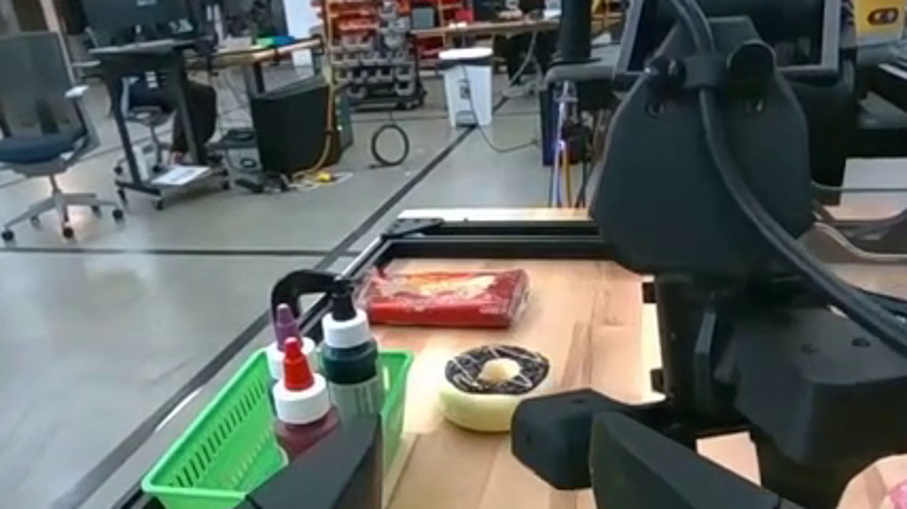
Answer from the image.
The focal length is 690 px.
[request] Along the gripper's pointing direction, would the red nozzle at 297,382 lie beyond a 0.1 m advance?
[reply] yes
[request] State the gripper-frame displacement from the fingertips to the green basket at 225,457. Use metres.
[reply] left 0.138 m / down 0.173 m / forward 0.277 m
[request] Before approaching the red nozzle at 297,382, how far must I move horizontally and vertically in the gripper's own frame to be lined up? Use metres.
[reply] left 0.075 m / down 0.090 m
